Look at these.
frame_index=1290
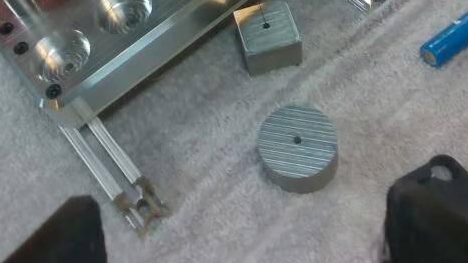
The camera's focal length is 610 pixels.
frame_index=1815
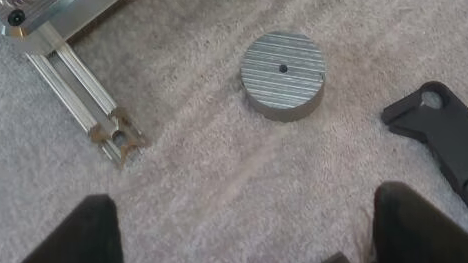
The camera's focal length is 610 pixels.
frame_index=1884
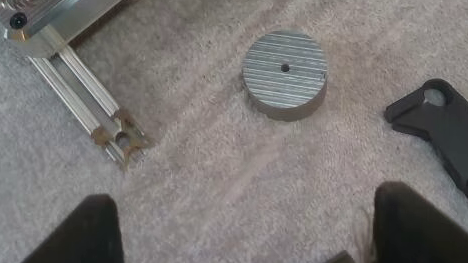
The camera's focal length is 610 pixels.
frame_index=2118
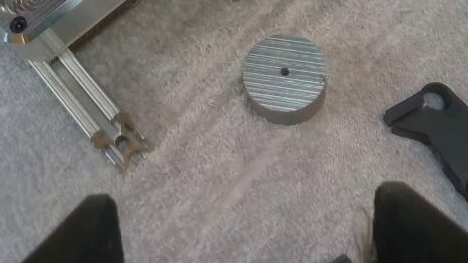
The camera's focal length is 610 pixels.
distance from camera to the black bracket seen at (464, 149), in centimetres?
34.1cm.
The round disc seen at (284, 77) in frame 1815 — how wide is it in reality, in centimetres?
4.9cm.
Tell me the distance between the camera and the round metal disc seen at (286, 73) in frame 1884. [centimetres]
35.5cm.
